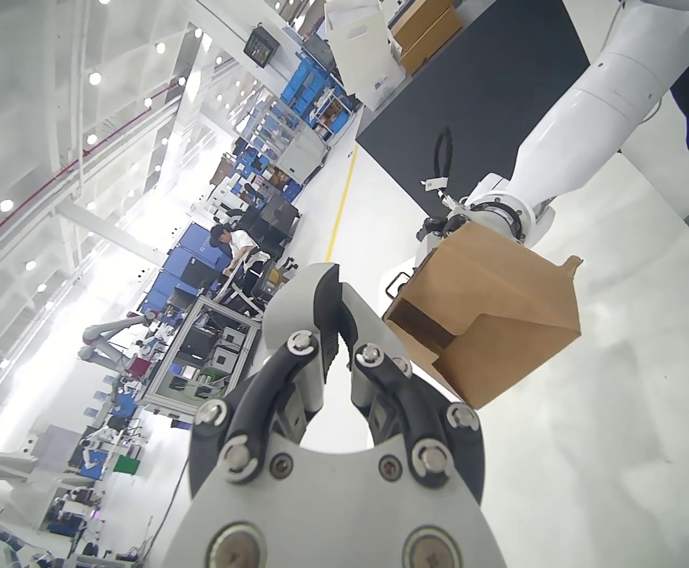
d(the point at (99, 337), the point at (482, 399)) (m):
3.65
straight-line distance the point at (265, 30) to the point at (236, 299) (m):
6.26
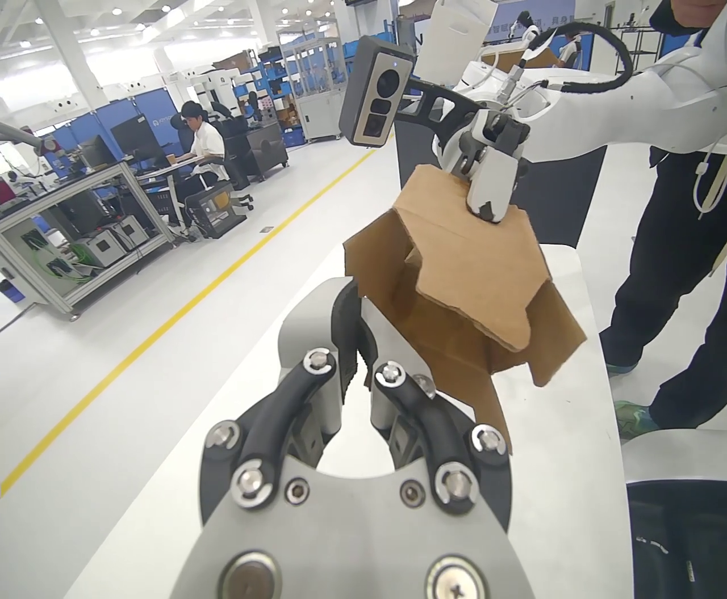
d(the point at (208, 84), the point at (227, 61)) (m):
3.09
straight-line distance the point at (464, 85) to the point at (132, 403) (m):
1.88
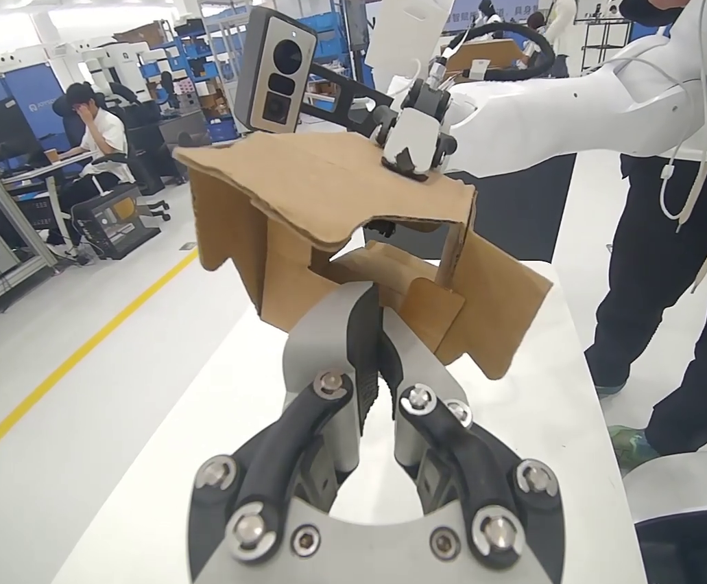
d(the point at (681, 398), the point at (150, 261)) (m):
2.96
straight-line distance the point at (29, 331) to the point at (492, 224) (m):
2.67
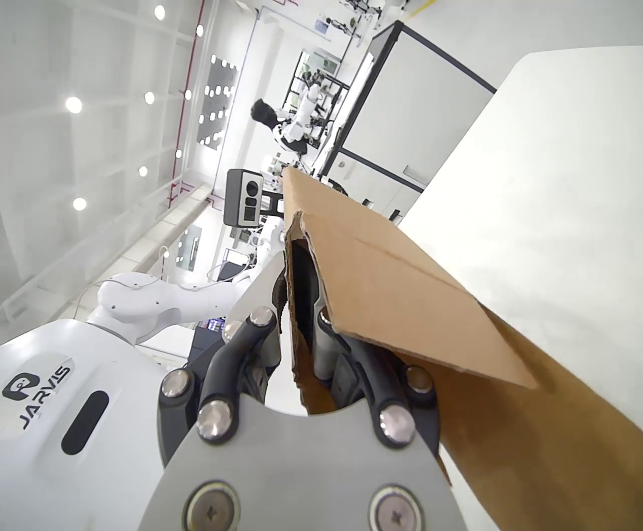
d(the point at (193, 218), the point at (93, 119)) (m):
3.13
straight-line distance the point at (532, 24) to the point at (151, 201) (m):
7.38
